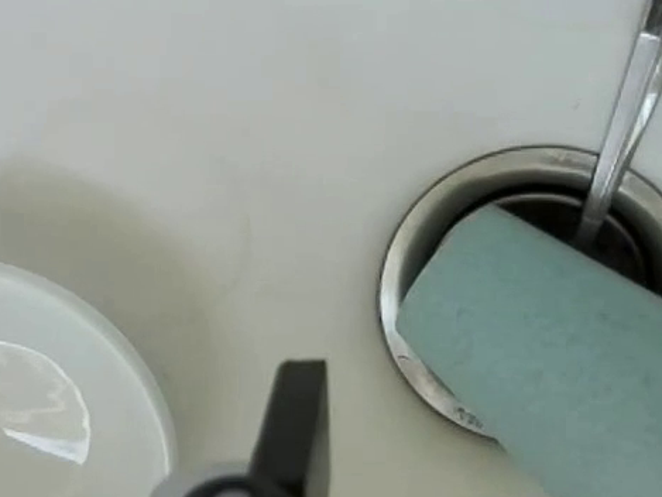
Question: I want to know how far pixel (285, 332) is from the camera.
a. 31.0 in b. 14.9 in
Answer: b.

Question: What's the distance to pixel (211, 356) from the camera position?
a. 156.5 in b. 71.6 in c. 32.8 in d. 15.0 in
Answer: d.

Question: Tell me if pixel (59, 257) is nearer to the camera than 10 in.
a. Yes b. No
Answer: b.

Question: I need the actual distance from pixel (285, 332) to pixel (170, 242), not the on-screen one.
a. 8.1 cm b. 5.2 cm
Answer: b.

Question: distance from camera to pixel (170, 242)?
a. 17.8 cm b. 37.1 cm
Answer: b.

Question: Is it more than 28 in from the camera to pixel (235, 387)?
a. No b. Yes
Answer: a.

